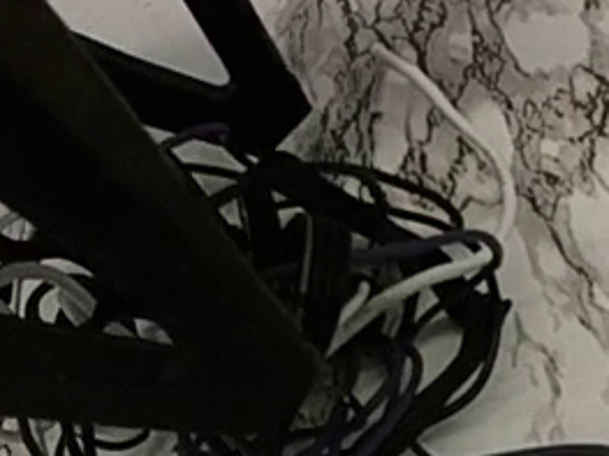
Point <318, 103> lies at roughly 20.1 cm from the camera.
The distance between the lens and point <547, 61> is 18.7 cm.
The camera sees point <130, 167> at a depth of 7.0 cm.
